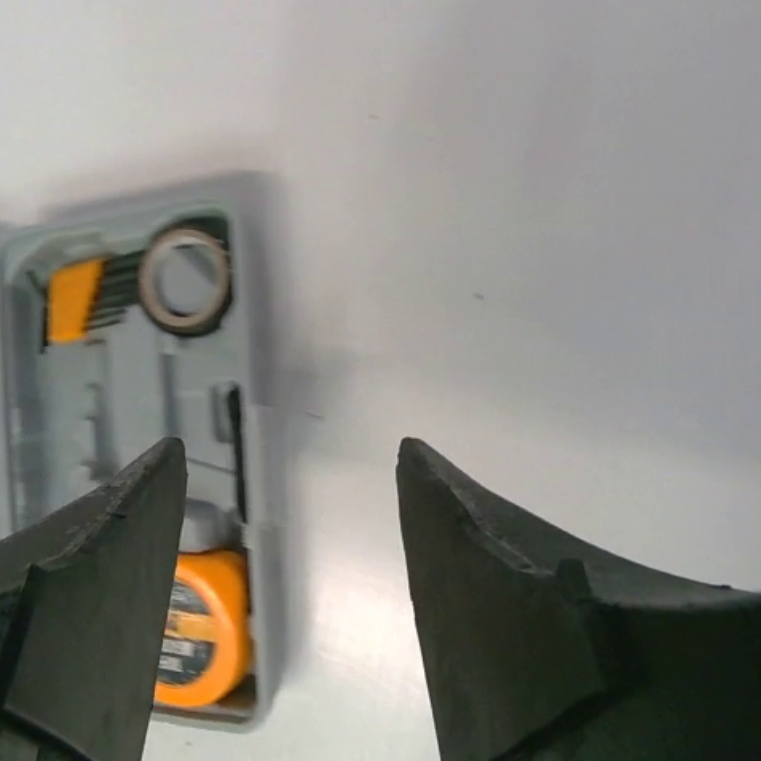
Would cropping away the left half of this picture keep the part of the case at [133, 394] in view?
A. no B. yes
Answer: A
If you counted objects on each side of the photo's vertical midline, which side's count, left or right, would include the tape measure at [200, 626]?
A. left B. right
Answer: A
